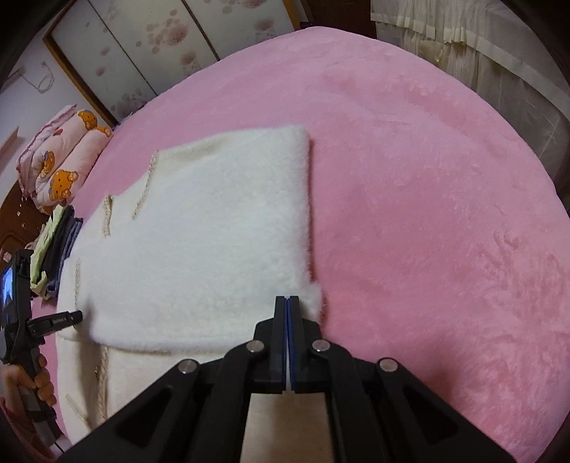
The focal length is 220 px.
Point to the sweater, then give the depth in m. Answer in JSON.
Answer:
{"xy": [213, 228], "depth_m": 0.178}

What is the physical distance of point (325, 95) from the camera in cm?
25.6

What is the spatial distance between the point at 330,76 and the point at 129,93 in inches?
91.95

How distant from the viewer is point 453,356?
9.0 cm

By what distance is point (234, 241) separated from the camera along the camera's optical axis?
162 millimetres

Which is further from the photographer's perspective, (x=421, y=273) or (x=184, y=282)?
(x=184, y=282)

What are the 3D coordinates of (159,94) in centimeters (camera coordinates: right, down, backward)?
(-124.9, -147.1, -148.9)

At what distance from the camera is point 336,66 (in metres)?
0.302

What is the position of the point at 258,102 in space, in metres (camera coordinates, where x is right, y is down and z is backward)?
(-0.050, -0.250, -0.324)

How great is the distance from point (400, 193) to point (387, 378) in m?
0.139

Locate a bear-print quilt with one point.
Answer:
(60,156)

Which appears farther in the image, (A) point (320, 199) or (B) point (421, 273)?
(A) point (320, 199)

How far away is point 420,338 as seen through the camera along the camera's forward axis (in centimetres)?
10.5

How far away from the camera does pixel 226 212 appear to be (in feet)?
0.590

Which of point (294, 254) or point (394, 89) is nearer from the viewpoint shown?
point (294, 254)

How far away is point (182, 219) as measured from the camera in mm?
198

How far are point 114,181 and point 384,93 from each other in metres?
0.701

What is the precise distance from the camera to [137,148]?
53.7 cm

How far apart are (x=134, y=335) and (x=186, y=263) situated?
3.67 inches
